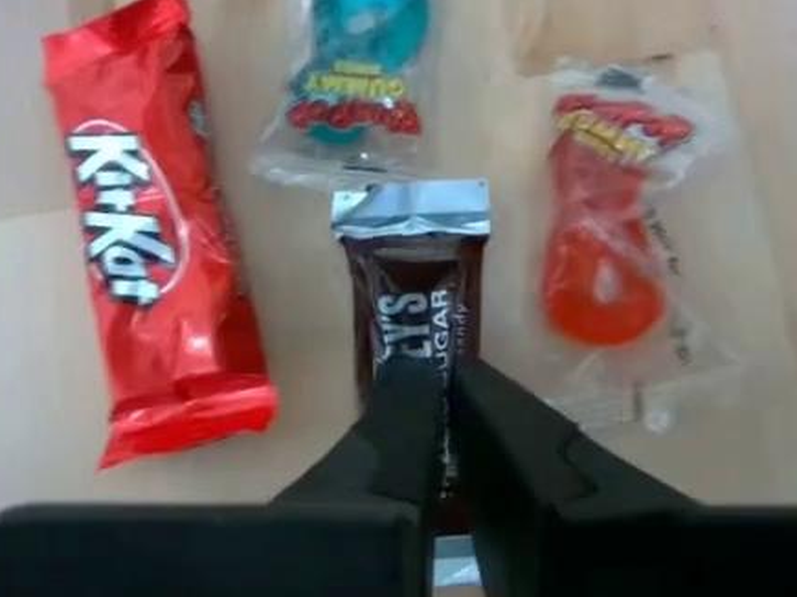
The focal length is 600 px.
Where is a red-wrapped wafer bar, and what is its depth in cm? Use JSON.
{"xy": [155, 217], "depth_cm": 11.1}
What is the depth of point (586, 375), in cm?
11.7
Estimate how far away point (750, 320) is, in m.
0.118
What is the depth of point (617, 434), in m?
0.115
